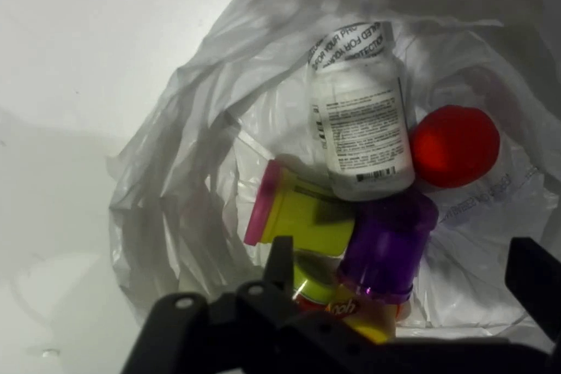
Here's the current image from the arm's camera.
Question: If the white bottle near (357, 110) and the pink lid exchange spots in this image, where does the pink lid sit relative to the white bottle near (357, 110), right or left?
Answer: right

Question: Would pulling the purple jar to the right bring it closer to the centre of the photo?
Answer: no

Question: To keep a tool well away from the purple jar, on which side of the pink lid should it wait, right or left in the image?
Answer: left

